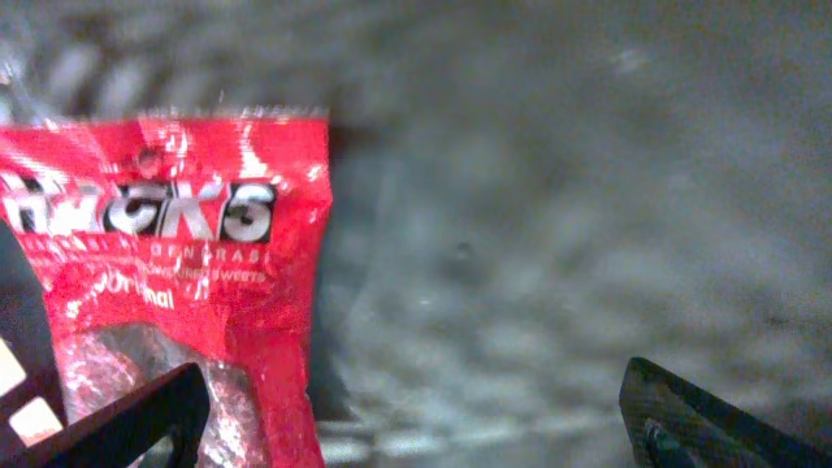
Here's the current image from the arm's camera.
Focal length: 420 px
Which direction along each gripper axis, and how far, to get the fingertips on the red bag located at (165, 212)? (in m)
0.080 m to the left, 0.019 m up, 0.053 m forward.

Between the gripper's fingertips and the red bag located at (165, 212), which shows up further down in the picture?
The gripper's fingertips.

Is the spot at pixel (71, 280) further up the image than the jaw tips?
Yes.

